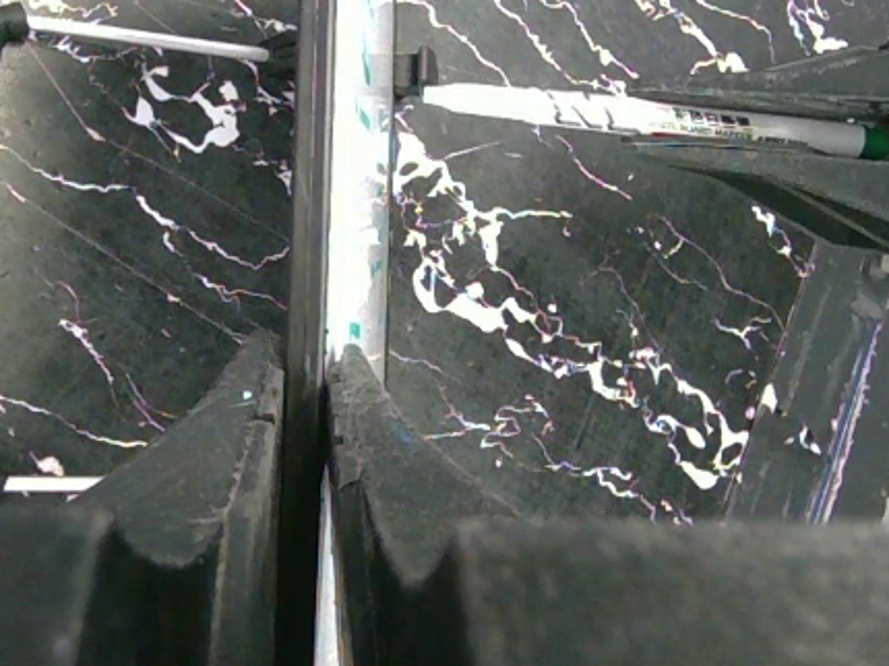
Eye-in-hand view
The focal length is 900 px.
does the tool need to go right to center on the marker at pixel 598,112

Yes

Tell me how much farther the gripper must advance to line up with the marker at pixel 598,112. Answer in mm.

Looks like 106 millimetres.

